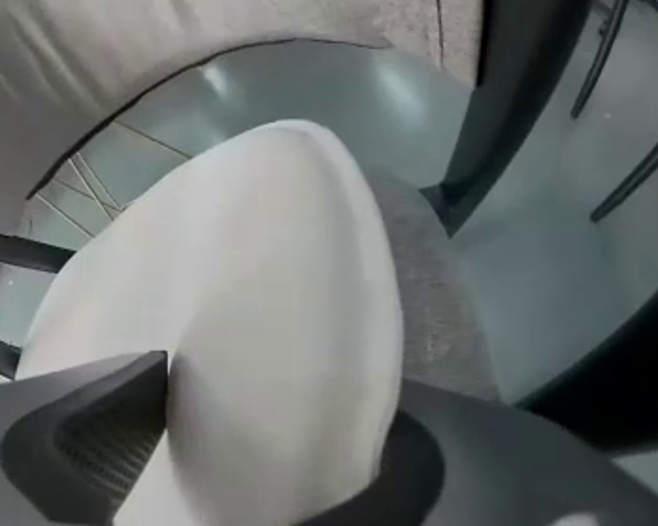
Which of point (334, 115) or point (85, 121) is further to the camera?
point (334, 115)

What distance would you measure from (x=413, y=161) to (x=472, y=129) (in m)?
0.63

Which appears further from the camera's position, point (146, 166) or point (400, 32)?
point (146, 166)

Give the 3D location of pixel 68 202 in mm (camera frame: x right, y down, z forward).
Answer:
(-1504, -316, 1184)

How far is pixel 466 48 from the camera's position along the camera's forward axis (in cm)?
10.1

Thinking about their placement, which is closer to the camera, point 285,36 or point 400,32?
point 400,32

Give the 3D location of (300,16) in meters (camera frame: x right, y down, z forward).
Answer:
(-0.006, -0.153, 0.142)

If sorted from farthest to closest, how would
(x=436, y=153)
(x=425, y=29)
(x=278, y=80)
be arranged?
(x=278, y=80) > (x=436, y=153) > (x=425, y=29)

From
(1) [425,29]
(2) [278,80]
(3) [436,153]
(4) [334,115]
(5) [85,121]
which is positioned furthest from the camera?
(2) [278,80]

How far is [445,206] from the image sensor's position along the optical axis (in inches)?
9.15

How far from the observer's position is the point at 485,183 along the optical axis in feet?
0.57

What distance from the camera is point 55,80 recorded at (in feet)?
0.53

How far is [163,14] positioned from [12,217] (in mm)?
285

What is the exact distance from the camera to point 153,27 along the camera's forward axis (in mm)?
166

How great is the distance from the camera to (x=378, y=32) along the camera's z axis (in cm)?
12.7

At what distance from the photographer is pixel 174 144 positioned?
3.431ft

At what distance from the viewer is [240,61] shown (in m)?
1.20

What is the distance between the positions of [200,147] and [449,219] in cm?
103.0

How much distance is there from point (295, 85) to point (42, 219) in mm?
1817

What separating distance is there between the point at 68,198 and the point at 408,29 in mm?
1932

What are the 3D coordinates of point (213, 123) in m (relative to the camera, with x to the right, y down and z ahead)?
(-0.452, -0.581, 1.021)

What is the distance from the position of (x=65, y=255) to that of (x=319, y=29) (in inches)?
15.39

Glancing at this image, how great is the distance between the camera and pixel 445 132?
0.74 metres
